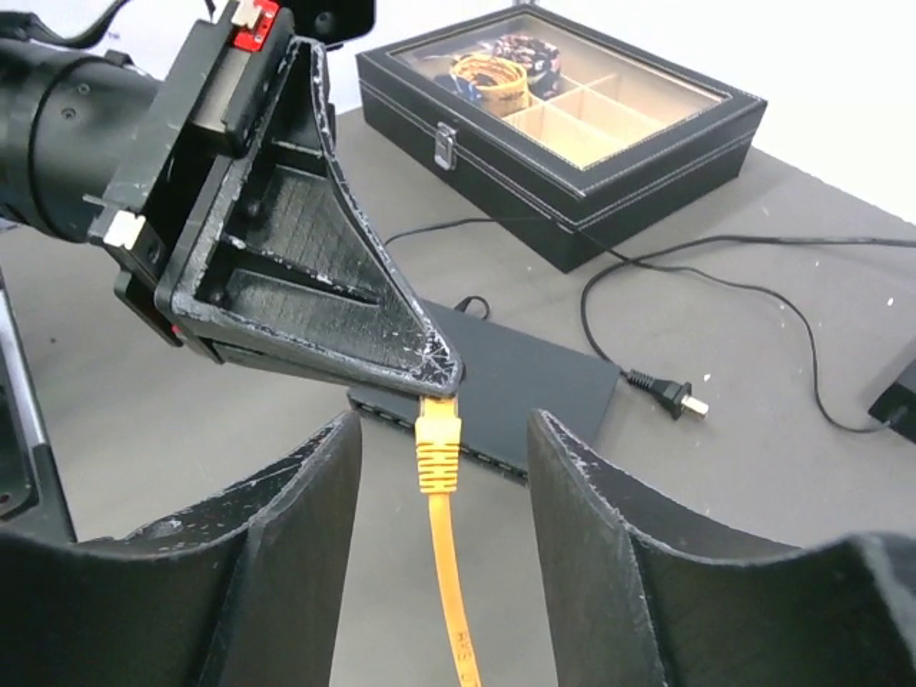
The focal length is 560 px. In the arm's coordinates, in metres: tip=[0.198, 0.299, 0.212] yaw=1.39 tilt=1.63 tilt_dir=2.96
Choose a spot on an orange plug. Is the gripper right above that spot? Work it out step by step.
Orange plug: at (437, 431)
Spot straight below the gripper: (445, 472)
Offset right in the image: about -0.003 m
Offset up in the image: about 0.011 m
Image right, in the arm's axes = (cos(yaw), sin(yaw)) = (cos(1.39), sin(1.39)) = (0.180, 0.984)
Image up, in the arm's axes = (-sin(yaw), cos(yaw)) = (-0.984, 0.180)
Move = offset right * image right + offset up * image up = -0.003 * (0.180, 0.984) + 0.011 * (-0.984, 0.180) = (-0.011, -0.001) m
Goal = tip + move = (0.198, 0.299) + (-0.011, -0.001) = (0.187, 0.298) m
Length of the move = sqrt((-0.011)^2 + (-0.001)^2) = 0.011 m
Lined up (within 0.02 m)? 0.011 < 0.02, so yes
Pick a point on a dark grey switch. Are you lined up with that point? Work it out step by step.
Dark grey switch: at (537, 378)
Spot straight below the gripper: (445, 472)
Offset right in the image: about 0.056 m
Offset up in the image: about 0.156 m
Image right, in the arm's axes = (cos(yaw), sin(yaw)) = (cos(1.39), sin(1.39)) = (0.180, 0.984)
Image up, in the arm's axes = (-sin(yaw), cos(yaw)) = (-0.984, 0.180)
Move = offset right * image right + offset up * image up = 0.056 * (0.180, 0.984) + 0.156 * (-0.984, 0.180) = (-0.143, 0.083) m
Goal = tip + move = (0.198, 0.299) + (-0.143, 0.083) = (0.055, 0.382) m
Length of the move = sqrt((-0.143)^2 + 0.083^2) = 0.165 m
Lined up (within 0.02 m)? 0.165 >= 0.02, so no
